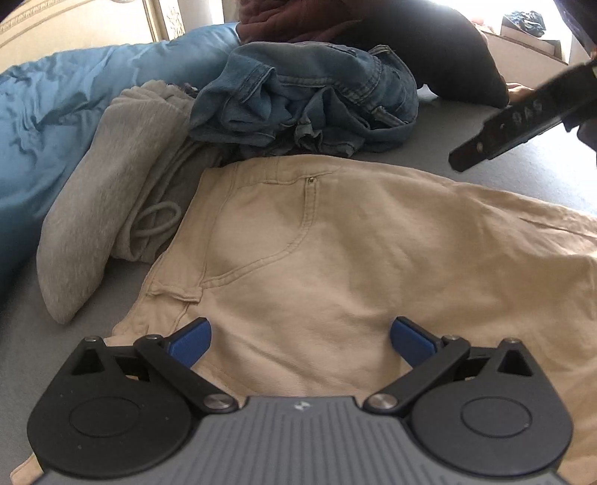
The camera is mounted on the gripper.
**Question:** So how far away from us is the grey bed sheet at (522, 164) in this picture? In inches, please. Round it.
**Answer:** Roughly 10 in

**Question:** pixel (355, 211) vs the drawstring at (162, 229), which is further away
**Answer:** The drawstring at (162, 229)

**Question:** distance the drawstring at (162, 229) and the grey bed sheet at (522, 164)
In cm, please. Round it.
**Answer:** Roughly 41 cm

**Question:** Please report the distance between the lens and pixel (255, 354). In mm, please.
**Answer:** Roughly 147 mm

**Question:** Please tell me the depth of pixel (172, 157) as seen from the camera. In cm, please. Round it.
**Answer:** Roughly 22 cm

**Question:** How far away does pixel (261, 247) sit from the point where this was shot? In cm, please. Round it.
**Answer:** Roughly 19 cm

